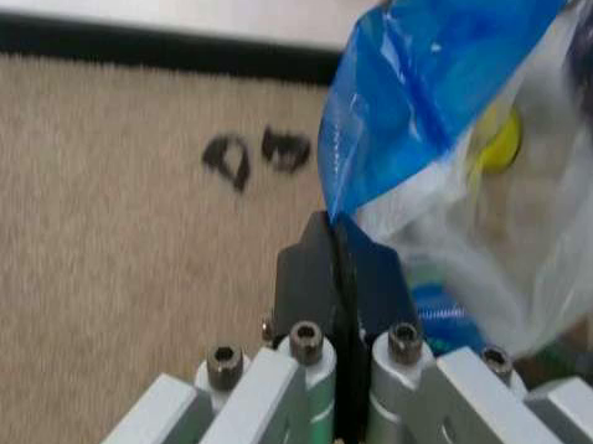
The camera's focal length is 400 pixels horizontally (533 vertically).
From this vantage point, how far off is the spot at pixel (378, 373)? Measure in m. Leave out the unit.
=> 0.086
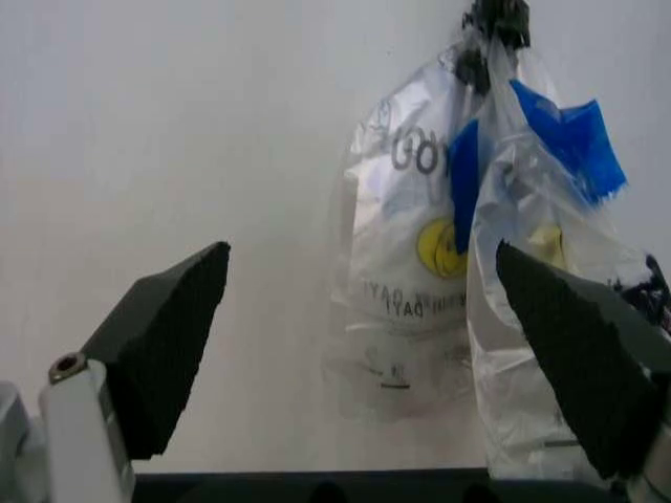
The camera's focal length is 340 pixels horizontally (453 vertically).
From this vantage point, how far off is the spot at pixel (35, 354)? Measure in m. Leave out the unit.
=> 0.492
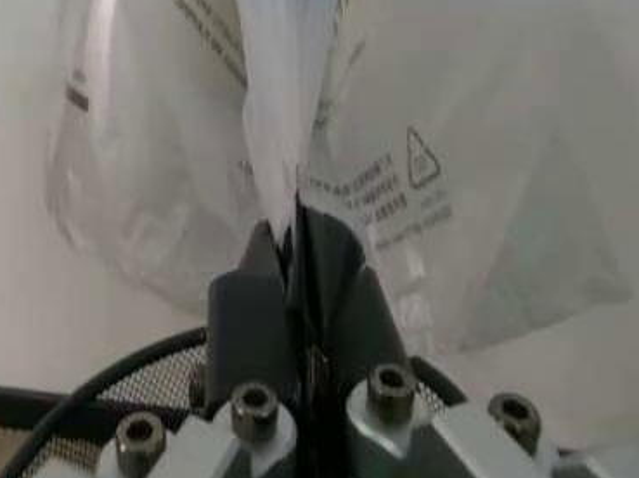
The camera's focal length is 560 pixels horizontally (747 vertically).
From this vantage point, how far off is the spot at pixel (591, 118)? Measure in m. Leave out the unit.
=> 0.491
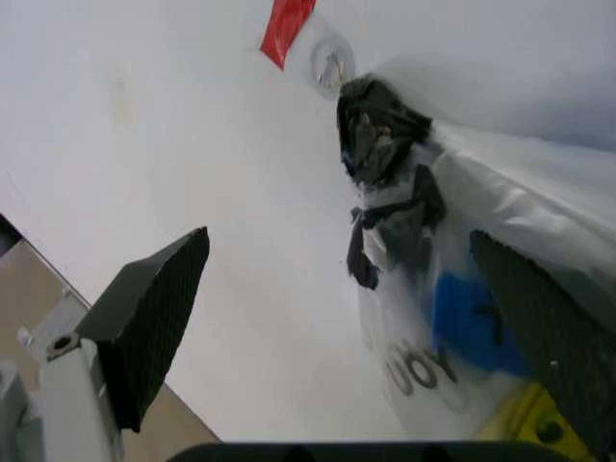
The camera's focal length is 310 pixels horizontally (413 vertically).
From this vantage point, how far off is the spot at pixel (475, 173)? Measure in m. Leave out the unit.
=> 0.195
